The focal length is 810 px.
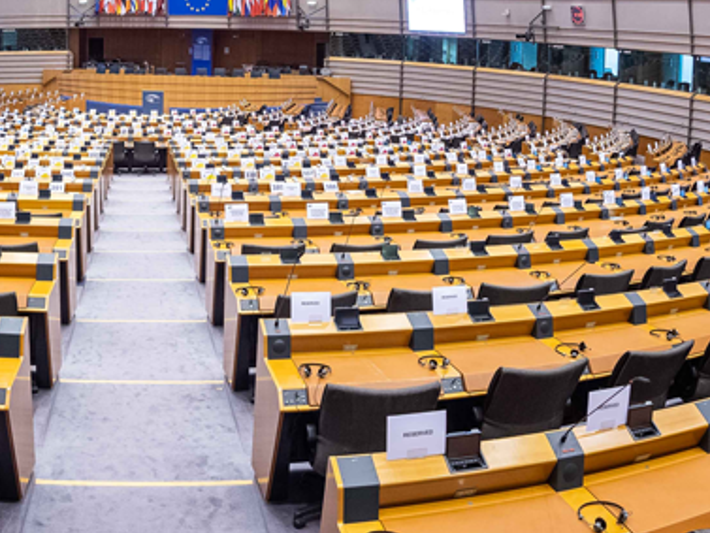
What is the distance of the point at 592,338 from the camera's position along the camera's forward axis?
7530mm

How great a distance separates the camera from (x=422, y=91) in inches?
1394

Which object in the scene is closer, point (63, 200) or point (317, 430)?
point (317, 430)

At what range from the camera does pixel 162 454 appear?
6.33 meters

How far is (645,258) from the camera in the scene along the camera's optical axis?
1063 centimetres

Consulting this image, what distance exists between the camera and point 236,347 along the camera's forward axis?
751 centimetres

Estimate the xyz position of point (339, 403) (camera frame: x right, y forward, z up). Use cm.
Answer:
(-13, 530, -88)

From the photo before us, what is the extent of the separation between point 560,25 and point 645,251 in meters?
21.8

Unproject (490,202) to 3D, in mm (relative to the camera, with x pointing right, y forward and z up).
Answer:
(2080, 14418, 1071)

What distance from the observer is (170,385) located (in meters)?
7.62

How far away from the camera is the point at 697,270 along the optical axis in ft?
32.2

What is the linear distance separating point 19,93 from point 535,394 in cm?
3434

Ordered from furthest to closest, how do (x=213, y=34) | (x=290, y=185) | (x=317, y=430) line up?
(x=213, y=34) → (x=290, y=185) → (x=317, y=430)

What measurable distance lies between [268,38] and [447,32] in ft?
33.2

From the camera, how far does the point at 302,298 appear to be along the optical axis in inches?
248

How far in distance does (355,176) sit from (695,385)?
10.5 m

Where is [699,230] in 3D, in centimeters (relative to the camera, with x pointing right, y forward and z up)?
(419, 1180, 47)

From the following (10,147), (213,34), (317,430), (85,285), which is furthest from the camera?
(213,34)

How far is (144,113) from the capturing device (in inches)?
1147

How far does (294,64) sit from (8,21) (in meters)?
14.3

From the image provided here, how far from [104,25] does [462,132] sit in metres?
18.8

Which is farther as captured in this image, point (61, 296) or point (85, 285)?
point (85, 285)

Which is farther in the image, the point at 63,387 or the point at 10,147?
the point at 10,147
